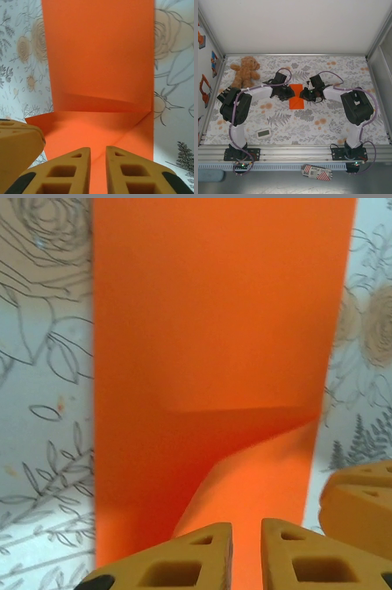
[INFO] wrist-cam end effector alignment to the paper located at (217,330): Left by 1.0 centimeters, up by 4.6 centimeters
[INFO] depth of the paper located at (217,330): 11.2 centimeters
